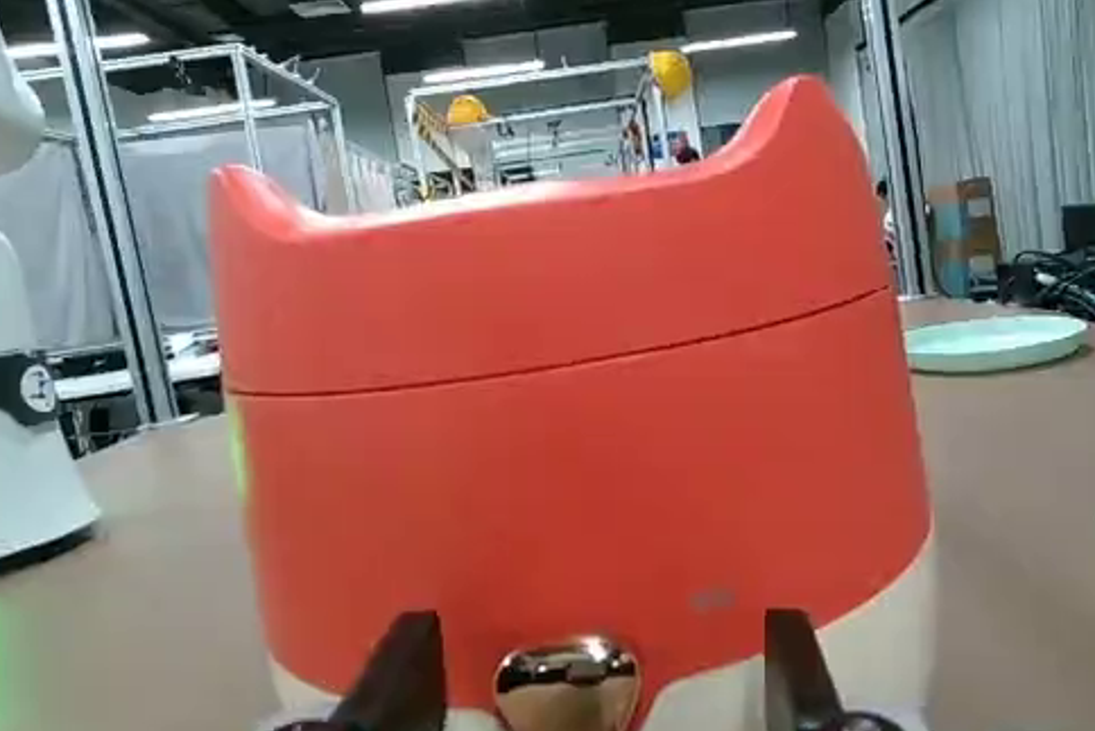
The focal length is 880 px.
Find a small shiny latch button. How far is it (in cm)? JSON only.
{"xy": [568, 698], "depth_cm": 15.5}
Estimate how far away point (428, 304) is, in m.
0.154
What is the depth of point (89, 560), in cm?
61.0
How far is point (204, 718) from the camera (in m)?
0.351
